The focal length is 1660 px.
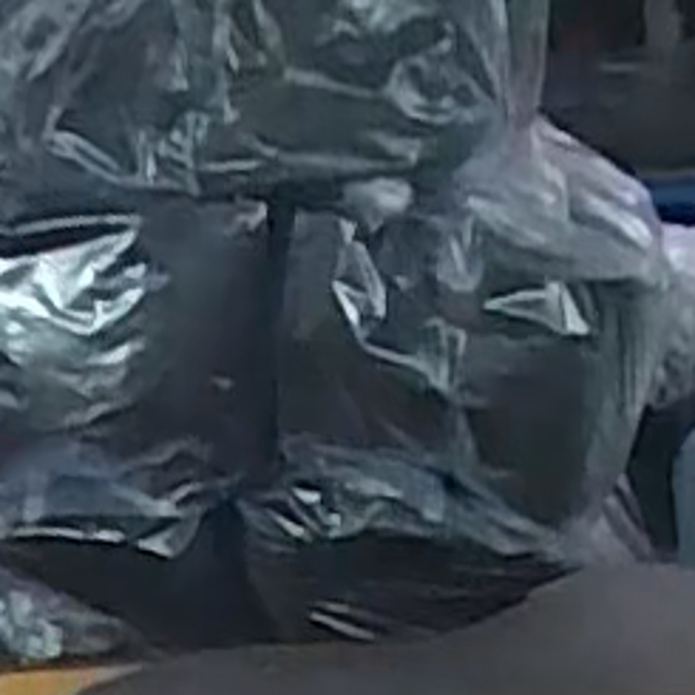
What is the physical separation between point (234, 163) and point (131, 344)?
3.30 inches

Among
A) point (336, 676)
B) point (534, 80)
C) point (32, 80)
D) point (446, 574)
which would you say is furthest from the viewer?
point (534, 80)

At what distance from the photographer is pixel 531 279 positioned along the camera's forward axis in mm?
689

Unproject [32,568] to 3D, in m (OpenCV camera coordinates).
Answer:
(-0.137, 0.096, 0.715)

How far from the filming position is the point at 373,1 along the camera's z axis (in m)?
0.69

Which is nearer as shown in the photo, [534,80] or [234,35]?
[234,35]

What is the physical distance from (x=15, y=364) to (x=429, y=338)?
0.555ft

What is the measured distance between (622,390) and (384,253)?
0.12 meters

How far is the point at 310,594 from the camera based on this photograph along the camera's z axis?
72.4 cm

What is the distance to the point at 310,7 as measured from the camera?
2.258 ft

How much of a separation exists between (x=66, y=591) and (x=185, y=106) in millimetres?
214

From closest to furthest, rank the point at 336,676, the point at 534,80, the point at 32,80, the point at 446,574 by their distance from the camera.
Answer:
1. the point at 336,676
2. the point at 32,80
3. the point at 446,574
4. the point at 534,80

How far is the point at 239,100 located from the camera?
67.2 cm

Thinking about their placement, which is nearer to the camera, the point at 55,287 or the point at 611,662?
the point at 611,662

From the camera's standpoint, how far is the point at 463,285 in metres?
0.69

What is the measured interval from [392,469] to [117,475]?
0.387ft

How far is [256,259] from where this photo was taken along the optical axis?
2.204 feet

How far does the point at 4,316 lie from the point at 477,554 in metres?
0.23

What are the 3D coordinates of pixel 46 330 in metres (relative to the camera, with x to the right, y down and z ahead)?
(-0.122, -0.007, 0.672)

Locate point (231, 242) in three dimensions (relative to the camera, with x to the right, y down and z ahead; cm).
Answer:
(-4.8, -4.3, 68.5)

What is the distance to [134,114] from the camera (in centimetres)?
67.4

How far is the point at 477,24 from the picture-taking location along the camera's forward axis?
2.251 feet

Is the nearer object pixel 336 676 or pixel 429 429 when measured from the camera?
pixel 336 676
